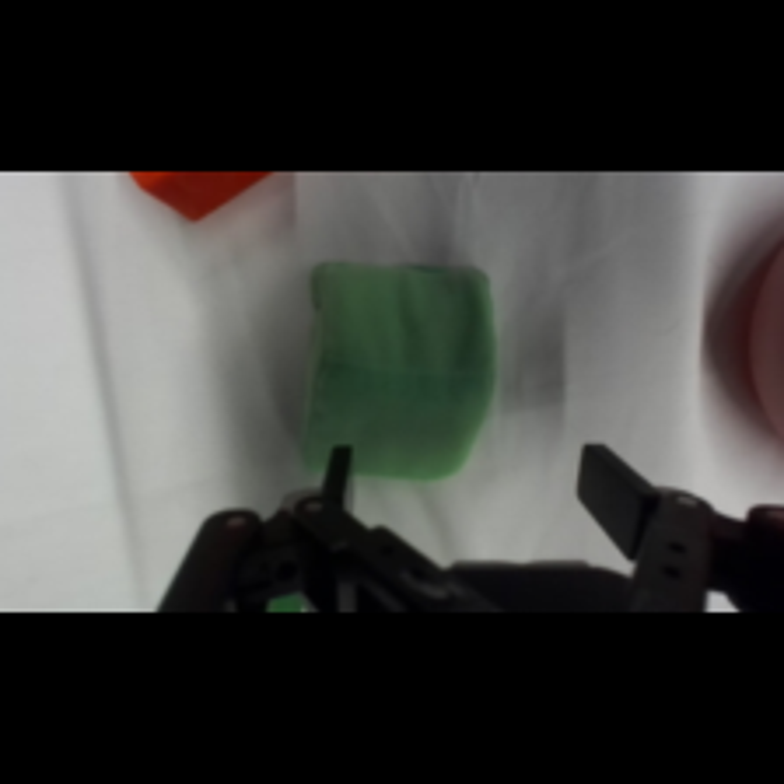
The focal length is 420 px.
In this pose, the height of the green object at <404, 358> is 3.9 cm.
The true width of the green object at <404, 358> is 7.0 cm.
